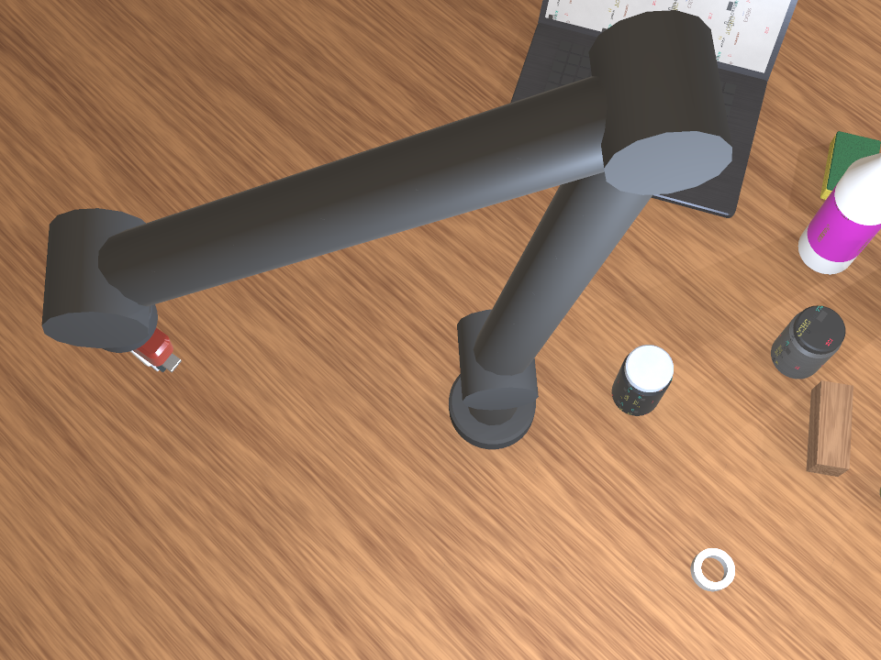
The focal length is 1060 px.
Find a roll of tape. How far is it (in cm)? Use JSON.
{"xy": [723, 561], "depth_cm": 129.7}
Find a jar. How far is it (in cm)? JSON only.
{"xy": [642, 379], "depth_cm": 127.6}
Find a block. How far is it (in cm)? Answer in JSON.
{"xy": [830, 428], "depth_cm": 132.6}
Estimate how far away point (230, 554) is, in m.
1.322
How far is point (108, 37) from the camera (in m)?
1.596
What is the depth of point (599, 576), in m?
1.307
